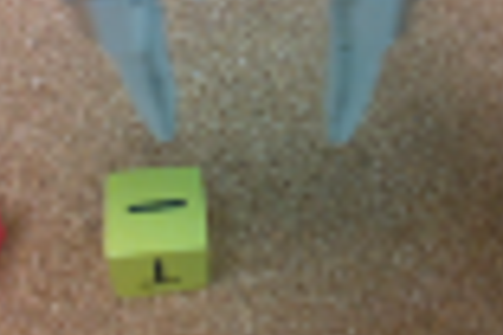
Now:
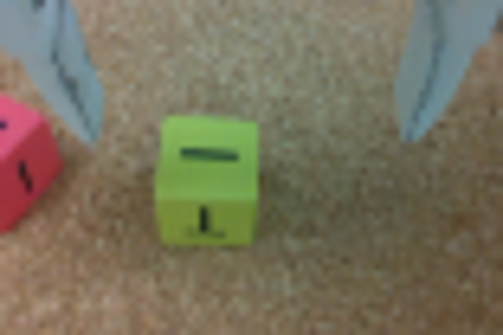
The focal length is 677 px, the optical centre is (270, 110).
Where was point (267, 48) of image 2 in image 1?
[199, 83]
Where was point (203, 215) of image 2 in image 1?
[157, 268]
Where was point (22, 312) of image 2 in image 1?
out of view
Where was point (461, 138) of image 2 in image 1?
[393, 151]
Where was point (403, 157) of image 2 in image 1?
[341, 178]
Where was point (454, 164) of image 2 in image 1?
[390, 178]
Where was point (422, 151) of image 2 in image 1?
[359, 169]
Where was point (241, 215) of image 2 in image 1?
[194, 263]
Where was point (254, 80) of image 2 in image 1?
[190, 118]
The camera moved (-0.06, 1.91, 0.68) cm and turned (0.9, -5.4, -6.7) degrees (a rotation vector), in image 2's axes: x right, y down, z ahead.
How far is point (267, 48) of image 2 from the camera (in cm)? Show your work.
In image 1: (199, 83)
Lens distortion: small
Corrected for the turn = (199, 83) rotated by (-0.9, 5.4, 6.7) degrees = (266, 89)
Shift in y = 89 - 48 = 41 px
Pixels from centre = 89 - 110 = -21 px
Depth = (focal length * move down - pixels from centre * move ahead) / shift = (677 * 1.91 - (-21) * 0.68) / 41 = (1293.07 - (-14.28)) / 41 = 1307.35 / 41 = 31.9 cm
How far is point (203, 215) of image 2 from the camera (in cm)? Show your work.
In image 1: (157, 268)
Lens distortion: small
Corrected for the turn = (157, 268) rotated by (-0.9, 5.4, 6.7) degrees = (203, 267)
Shift in y = 267 - 215 = 52 px
Pixels from centre = 267 - 110 = 157 px
Depth = (focal length * move down - pixels from centre * move ahead) / shift = (677 * 1.91 - 157 * 0.68) / 52 = (1293.07 - 106.76) / 52 = 1186.31 / 52 = 22.8 cm
